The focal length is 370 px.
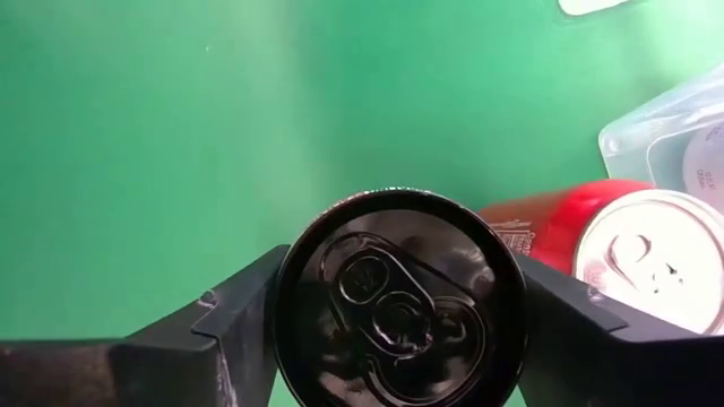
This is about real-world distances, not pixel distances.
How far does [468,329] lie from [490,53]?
21.7cm

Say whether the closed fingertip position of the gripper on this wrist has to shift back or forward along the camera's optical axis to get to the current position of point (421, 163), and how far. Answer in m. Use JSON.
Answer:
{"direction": "forward", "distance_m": 0.130}

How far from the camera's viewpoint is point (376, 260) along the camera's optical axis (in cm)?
8.3

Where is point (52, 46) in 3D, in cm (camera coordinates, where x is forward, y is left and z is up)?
(24.3, 20.6, 10.4)

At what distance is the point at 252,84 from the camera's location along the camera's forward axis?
242 mm

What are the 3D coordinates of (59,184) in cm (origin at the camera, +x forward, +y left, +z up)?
(23.7, 19.6, 1.2)

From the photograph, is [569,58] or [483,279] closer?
[483,279]

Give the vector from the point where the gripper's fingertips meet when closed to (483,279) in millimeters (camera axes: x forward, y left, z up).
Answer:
(-27, -17, 1)

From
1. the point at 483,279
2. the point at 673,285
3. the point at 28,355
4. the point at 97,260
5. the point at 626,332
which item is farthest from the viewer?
the point at 97,260

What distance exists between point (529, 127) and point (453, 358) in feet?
0.667

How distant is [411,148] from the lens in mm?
240

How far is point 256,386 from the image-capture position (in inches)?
2.93

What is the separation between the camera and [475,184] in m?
0.238

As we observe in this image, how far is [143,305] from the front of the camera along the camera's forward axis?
0.231 m

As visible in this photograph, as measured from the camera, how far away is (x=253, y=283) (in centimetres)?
7.9

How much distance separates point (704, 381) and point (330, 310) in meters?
0.062

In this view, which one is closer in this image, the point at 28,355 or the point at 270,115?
the point at 28,355

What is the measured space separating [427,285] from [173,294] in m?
0.204

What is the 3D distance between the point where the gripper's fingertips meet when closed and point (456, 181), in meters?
0.142

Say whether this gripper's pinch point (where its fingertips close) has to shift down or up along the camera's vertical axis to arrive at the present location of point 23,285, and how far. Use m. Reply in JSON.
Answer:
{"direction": "down", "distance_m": 0.034}

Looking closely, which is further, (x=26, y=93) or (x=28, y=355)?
(x=26, y=93)

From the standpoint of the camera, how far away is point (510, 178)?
0.238 m

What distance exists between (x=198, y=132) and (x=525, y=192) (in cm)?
21.6

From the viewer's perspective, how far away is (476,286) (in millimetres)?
82

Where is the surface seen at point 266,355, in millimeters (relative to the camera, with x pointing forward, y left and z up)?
(79, 20, -33)

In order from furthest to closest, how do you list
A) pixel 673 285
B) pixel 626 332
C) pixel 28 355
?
pixel 673 285
pixel 626 332
pixel 28 355
